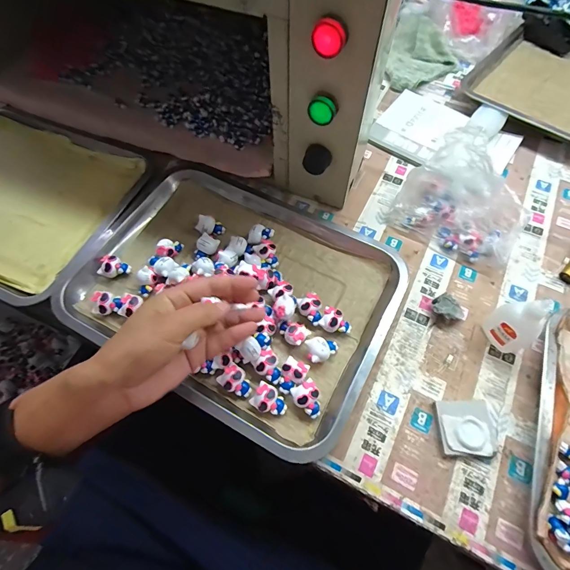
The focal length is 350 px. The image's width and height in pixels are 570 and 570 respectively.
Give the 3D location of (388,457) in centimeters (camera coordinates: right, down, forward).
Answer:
(9.9, 16.4, 33.7)

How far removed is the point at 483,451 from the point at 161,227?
17.30 inches

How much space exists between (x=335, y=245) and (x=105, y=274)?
0.923 feet

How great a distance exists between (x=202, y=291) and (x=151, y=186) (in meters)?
0.242

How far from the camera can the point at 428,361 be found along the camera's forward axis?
0.380 m

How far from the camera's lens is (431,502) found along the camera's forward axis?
0.321 meters

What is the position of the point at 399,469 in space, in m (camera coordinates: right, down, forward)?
(0.108, 0.174, 0.333)

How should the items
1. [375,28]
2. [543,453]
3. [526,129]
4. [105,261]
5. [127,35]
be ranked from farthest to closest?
[127,35]
[526,129]
[105,261]
[543,453]
[375,28]

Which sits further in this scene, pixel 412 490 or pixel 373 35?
pixel 412 490

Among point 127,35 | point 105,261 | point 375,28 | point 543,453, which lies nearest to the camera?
point 375,28

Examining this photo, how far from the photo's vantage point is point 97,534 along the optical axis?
413 millimetres

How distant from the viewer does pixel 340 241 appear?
0.453 meters

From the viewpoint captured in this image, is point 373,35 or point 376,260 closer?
point 373,35

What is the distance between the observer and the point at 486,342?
39.2 centimetres

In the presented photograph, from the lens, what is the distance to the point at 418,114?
0.558m

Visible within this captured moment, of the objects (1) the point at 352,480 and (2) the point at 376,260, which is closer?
(1) the point at 352,480

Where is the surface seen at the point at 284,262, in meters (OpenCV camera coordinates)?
(-0.001, -0.027, 0.437)

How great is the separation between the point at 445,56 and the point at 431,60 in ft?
0.072

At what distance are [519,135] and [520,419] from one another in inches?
16.31

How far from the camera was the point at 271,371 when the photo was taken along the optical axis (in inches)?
14.19

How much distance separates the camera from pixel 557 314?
0.384 metres

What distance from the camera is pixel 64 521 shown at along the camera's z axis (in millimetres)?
400

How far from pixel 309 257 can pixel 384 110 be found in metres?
0.309
